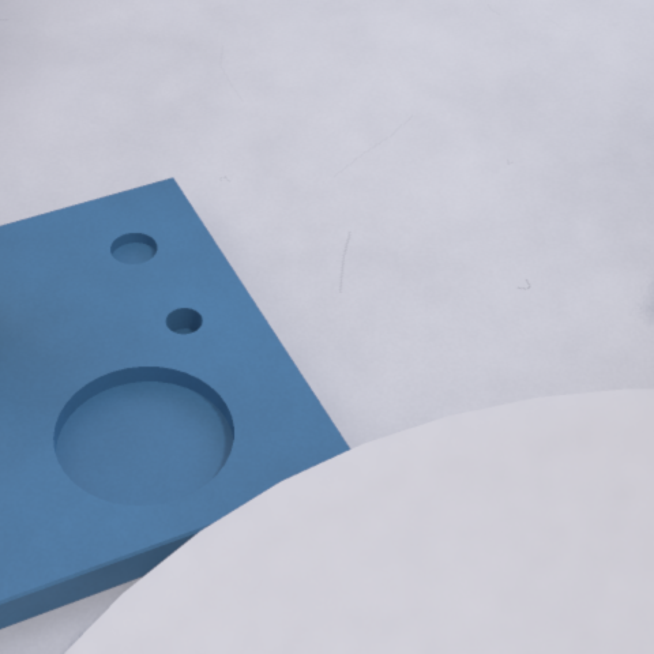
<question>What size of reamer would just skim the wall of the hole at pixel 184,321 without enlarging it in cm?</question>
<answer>0.8 cm</answer>
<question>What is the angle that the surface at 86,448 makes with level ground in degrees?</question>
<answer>0 deg</answer>
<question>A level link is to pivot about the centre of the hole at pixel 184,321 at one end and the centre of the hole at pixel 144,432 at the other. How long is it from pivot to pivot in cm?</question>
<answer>3.3 cm</answer>
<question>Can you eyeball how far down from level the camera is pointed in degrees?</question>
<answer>45 deg</answer>
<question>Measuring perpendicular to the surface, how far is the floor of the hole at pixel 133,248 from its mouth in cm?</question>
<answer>0.3 cm</answer>
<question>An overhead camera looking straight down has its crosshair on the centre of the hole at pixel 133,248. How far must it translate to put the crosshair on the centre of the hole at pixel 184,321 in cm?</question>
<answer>2.7 cm</answer>
